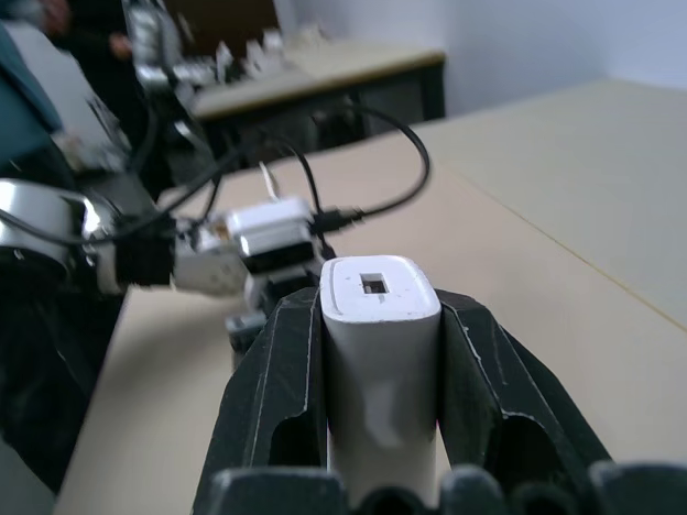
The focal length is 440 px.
quick check: point (x=684, y=307) or point (x=450, y=389) closer to cam? Use a full sentence. Answer: From the camera's viewpoint, the closer of point (x=684, y=307) and point (x=450, y=389) is point (x=450, y=389).
quick check: point (x=126, y=359) or point (x=319, y=318) closer to cam? Use a full sentence. Answer: From the camera's viewpoint, the closer of point (x=126, y=359) and point (x=319, y=318) is point (x=319, y=318).
What's the length of the vector from the white charger at (x=379, y=362) to point (x=501, y=396) (centimeters)? Use a full sentence. Answer: The segment joining the white charger at (x=379, y=362) and point (x=501, y=396) has a length of 2.2 centimeters.
Can you tell how far the white charger at (x=379, y=362) is from the camera (centimeters)? Use a full sentence. Answer: The white charger at (x=379, y=362) appears at a camera distance of 7.6 centimeters.
Find the distance between point (x=378, y=397) and the camera. (in centimeters) Tell me briefly. Answer: Point (x=378, y=397) appears at a camera distance of 7.9 centimeters.
I need the actual distance from point (x=284, y=307) to point (x=450, y=389), not the on-screen one. (in centimeters) Tell me briefly. Answer: The distance of point (x=284, y=307) from point (x=450, y=389) is about 3.3 centimeters.
How much distance separates the camera from point (x=284, y=307) (centimeters)? Tell me briefly. Answer: The camera's distance to point (x=284, y=307) comes out to 8.1 centimeters.
